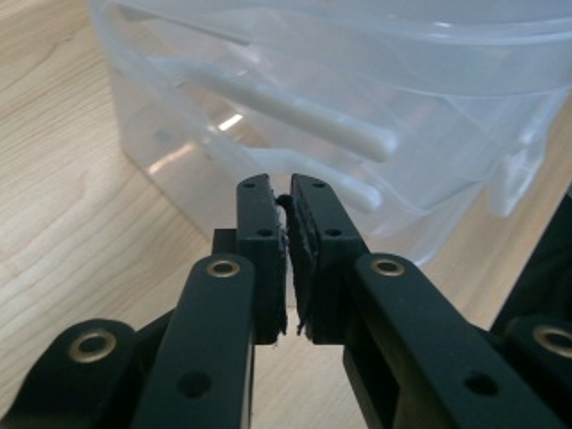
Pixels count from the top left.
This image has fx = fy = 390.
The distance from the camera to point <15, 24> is 26.0 cm.
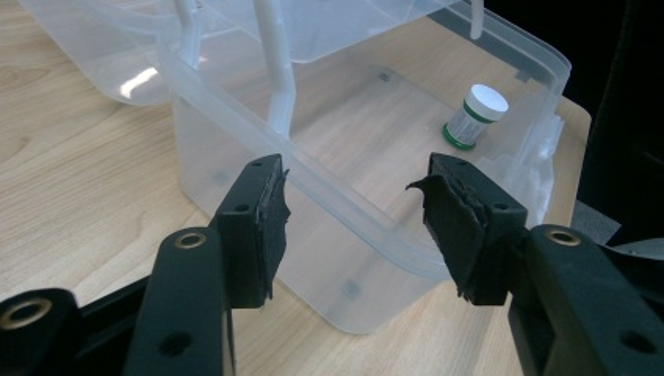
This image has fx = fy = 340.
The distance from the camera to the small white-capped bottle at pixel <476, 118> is 33.0 cm.
